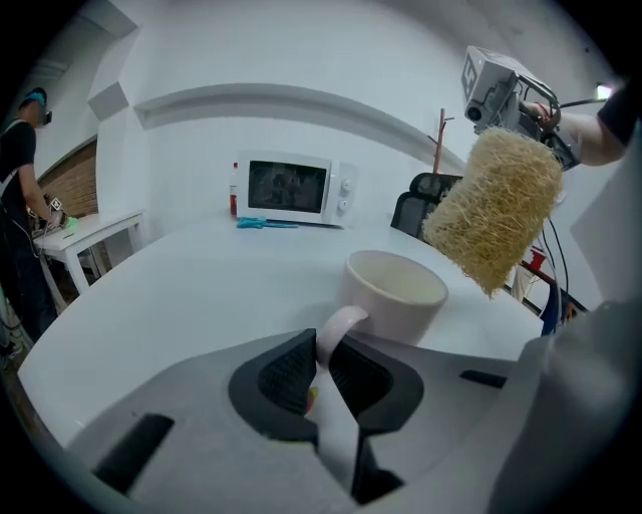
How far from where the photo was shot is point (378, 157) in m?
0.927

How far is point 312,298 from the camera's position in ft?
0.698

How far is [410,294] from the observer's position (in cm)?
12.8

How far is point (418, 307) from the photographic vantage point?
3.20 inches

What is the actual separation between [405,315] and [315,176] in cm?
52.2

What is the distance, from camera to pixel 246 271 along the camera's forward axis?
9.72 inches

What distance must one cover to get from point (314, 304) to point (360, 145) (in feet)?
3.595

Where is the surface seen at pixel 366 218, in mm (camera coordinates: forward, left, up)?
(1094, -348, 284)

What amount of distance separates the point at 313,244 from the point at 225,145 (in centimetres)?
91.8

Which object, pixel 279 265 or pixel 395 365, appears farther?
pixel 279 265

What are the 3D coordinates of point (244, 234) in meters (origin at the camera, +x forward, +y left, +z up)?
(0.407, 0.219, 0.062)

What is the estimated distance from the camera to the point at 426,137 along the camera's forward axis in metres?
0.802

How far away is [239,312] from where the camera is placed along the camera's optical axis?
165 millimetres

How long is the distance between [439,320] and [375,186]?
3.422ft

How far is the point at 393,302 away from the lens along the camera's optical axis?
84 mm

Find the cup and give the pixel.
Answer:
(396, 297)

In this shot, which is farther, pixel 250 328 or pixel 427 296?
pixel 250 328

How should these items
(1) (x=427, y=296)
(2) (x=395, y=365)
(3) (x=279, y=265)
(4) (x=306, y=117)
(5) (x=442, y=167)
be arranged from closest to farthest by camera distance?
(2) (x=395, y=365), (1) (x=427, y=296), (3) (x=279, y=265), (4) (x=306, y=117), (5) (x=442, y=167)
